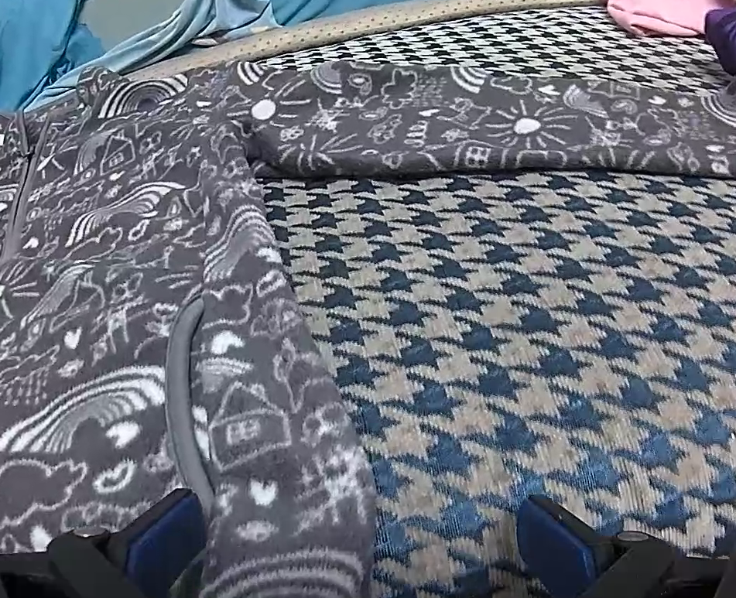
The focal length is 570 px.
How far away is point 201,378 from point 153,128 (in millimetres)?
259

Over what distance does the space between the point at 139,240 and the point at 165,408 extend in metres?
0.146

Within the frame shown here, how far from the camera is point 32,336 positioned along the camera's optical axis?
25.7 cm

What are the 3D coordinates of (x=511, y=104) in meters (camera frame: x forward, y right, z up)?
(0.346, 0.090, 0.125)

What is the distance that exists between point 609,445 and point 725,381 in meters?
0.059

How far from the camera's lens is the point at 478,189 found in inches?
11.76

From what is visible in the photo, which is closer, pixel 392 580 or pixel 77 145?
pixel 392 580

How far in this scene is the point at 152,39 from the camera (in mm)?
509

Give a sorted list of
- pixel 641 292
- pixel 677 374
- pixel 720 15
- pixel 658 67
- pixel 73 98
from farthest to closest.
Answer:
pixel 73 98
pixel 658 67
pixel 720 15
pixel 641 292
pixel 677 374

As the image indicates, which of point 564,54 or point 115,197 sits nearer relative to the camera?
point 115,197

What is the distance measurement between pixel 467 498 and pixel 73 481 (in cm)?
13.7

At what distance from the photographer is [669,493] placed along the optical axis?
0.170m

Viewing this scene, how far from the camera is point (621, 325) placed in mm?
212

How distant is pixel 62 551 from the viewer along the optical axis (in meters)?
0.076

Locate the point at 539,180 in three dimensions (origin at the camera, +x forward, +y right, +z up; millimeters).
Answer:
(295, 91, 64)

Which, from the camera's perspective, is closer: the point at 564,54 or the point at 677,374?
the point at 677,374

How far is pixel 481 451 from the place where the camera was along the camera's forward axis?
18.4 cm

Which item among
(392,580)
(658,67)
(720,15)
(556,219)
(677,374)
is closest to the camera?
(392,580)

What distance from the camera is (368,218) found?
0.962 ft

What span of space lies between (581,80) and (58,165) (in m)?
0.399

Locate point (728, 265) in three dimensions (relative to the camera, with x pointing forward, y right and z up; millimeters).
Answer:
(226, 163, 20)

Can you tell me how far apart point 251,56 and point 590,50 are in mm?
310

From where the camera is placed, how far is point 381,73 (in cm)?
39.1
